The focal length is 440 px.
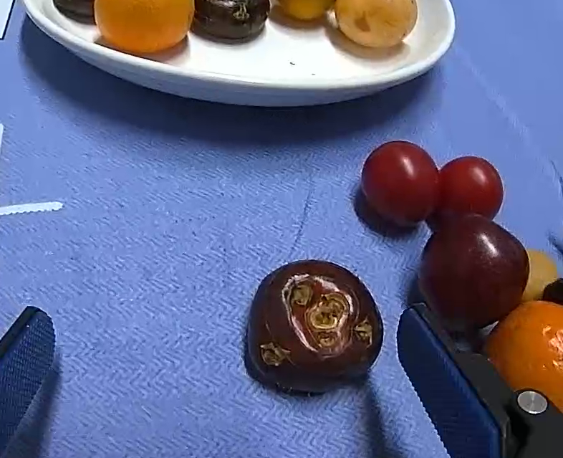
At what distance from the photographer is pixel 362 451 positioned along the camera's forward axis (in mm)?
124

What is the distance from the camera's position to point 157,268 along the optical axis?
146 mm

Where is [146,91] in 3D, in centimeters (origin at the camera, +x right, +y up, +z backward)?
(-6.2, 6.4, -19.0)

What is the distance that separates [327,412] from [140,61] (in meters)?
0.14

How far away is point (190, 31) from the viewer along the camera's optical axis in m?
0.21

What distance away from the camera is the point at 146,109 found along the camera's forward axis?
0.606ft

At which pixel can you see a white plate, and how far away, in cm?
(430,51), 20.1 cm

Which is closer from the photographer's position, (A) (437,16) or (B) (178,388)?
(B) (178,388)

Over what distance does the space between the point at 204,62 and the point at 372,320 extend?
14.3 centimetres

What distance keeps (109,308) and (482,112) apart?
0.22 meters

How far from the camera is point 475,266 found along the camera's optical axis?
0.432 ft

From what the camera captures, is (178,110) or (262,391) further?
(178,110)

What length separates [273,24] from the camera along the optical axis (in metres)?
0.23

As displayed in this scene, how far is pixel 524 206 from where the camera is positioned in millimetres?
197

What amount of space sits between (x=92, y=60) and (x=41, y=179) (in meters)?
0.05

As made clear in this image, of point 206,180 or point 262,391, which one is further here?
point 206,180

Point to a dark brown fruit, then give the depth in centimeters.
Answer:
(315, 327), 12.4 centimeters

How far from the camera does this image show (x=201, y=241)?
15.5 cm

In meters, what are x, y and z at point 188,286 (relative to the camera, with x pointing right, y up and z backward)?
(-0.031, -0.020, -0.145)
